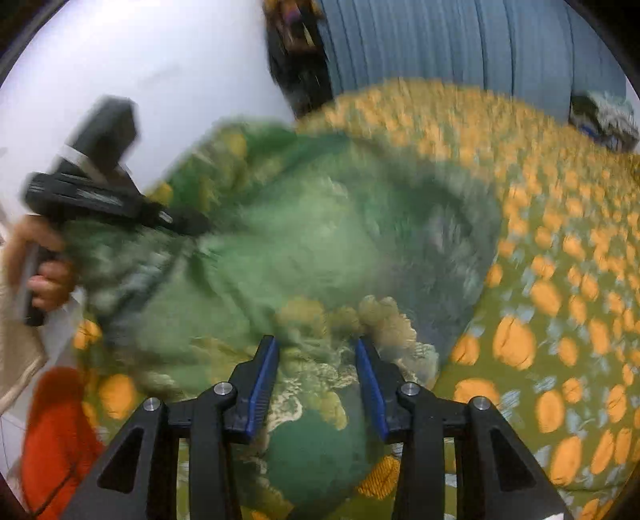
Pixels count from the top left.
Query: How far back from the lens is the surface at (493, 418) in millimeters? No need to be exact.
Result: 54 millimetres
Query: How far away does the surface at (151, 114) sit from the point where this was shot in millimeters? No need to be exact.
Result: 1075 millimetres
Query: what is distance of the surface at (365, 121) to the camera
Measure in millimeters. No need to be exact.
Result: 605 millimetres
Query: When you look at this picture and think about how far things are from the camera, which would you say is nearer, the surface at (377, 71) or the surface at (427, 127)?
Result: The surface at (427, 127)
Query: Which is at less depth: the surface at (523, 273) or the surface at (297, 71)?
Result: The surface at (523, 273)
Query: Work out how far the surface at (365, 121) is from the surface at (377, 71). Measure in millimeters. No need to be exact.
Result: 1777 millimetres
